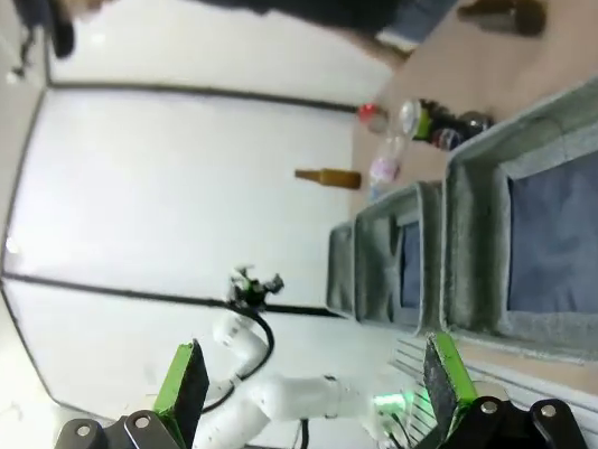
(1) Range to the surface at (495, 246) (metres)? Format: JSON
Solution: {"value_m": 0.47}
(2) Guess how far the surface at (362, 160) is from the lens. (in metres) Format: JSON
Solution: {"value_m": 1.18}
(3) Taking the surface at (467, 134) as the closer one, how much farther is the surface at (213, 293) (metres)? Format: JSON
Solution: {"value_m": 1.10}
